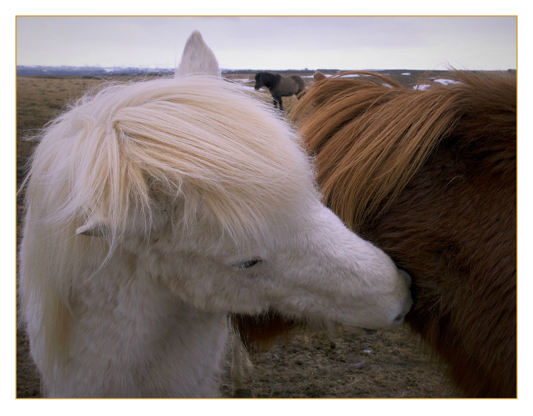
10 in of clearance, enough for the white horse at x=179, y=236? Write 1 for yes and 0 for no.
0
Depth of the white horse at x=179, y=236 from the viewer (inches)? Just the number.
26.8
